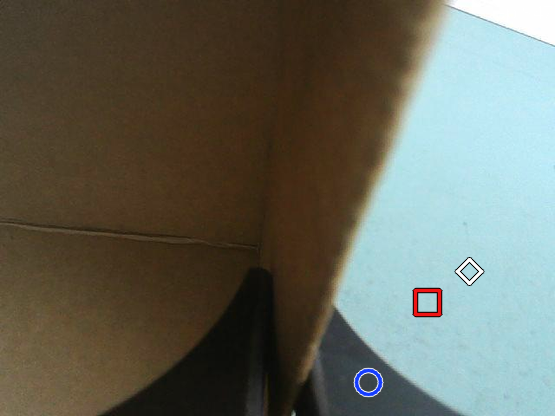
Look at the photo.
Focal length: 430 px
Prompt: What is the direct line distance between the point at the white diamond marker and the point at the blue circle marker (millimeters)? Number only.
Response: 180

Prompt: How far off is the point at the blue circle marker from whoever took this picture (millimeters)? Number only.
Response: 69

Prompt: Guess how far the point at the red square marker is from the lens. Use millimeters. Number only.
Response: 213

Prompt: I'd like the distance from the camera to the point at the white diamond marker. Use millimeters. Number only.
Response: 226

